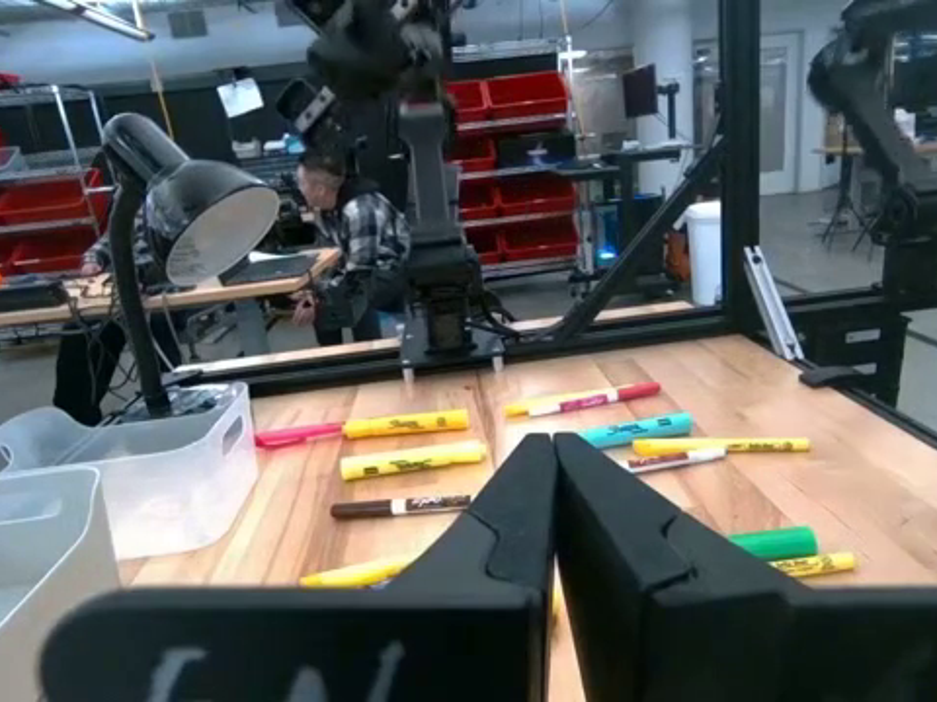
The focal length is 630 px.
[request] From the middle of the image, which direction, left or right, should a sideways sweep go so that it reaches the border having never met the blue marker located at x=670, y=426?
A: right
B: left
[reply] B: left
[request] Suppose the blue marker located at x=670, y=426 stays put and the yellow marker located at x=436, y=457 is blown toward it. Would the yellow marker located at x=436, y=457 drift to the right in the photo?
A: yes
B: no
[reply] A: yes
